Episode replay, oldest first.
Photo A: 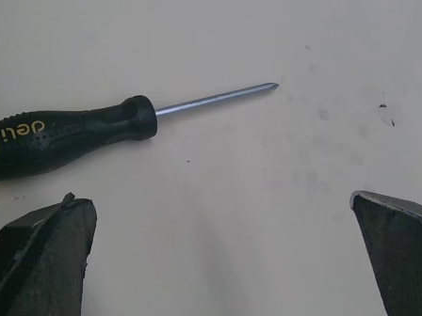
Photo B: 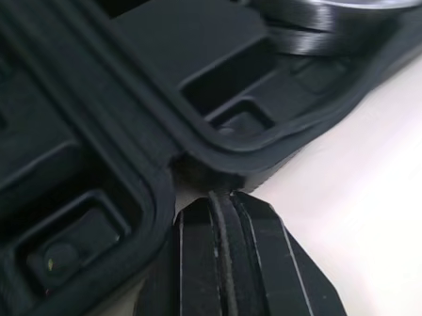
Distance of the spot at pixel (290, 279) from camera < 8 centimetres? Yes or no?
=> yes
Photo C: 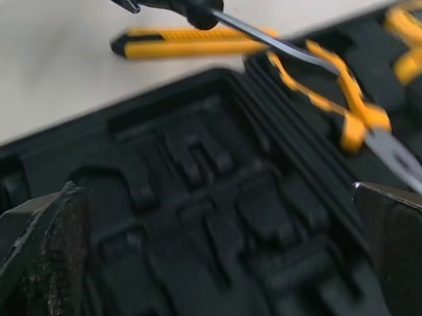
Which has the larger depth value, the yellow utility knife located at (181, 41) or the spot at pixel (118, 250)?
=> the yellow utility knife located at (181, 41)
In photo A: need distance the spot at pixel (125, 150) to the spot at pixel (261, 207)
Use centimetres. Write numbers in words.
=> seven centimetres
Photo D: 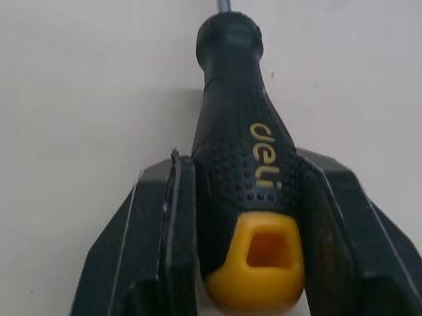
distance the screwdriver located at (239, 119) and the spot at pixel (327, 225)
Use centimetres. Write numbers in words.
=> three centimetres
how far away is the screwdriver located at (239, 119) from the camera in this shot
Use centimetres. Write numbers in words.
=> eight centimetres
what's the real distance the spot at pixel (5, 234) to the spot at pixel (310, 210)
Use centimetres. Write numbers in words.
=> eight centimetres
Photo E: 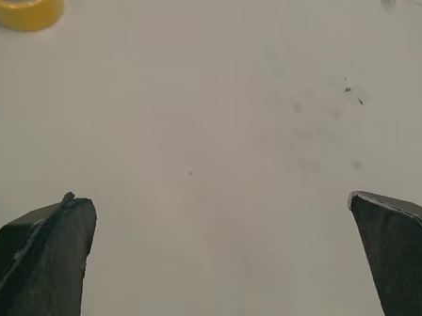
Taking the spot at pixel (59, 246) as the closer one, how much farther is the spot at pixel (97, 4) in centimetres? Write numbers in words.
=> seventeen centimetres
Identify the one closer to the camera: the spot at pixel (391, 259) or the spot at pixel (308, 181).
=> the spot at pixel (391, 259)
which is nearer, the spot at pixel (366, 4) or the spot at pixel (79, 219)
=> the spot at pixel (79, 219)
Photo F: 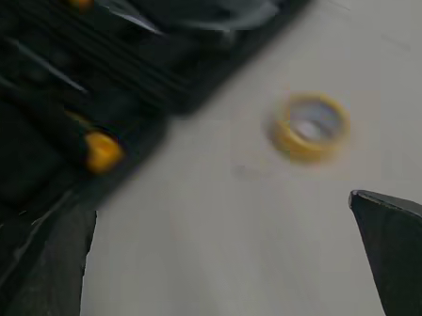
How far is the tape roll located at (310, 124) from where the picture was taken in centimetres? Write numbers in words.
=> twenty-five centimetres
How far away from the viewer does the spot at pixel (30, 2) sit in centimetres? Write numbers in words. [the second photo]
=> ten centimetres
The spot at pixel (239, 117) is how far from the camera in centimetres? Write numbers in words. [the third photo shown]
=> twenty-five centimetres
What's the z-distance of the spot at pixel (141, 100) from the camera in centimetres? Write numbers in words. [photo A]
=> seventeen centimetres
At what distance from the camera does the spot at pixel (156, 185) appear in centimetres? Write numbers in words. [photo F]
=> twenty-two centimetres
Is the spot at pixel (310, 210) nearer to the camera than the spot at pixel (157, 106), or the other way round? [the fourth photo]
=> the spot at pixel (310, 210)
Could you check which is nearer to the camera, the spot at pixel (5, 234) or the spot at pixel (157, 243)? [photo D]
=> the spot at pixel (157, 243)
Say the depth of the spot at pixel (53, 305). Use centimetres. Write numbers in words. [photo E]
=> seven centimetres
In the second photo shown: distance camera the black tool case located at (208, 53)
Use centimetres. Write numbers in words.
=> ten centimetres
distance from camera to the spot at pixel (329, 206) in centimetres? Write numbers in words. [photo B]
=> eleven centimetres
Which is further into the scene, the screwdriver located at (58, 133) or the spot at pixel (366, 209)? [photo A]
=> the screwdriver located at (58, 133)
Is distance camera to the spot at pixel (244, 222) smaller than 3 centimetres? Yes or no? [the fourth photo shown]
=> no
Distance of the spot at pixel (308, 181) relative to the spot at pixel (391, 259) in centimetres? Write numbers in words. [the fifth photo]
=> twelve centimetres
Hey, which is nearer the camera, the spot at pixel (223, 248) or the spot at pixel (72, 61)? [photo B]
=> the spot at pixel (223, 248)
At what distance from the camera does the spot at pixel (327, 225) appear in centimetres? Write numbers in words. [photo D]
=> seven centimetres
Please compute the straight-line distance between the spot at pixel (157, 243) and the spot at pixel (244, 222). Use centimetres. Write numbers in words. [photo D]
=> two centimetres
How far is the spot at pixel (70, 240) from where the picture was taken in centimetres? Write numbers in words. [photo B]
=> eight centimetres
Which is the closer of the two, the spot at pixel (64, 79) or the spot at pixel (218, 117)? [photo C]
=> the spot at pixel (218, 117)
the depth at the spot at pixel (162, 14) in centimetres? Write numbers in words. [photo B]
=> ten centimetres
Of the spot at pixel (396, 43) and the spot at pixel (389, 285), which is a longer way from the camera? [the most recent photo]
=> the spot at pixel (396, 43)
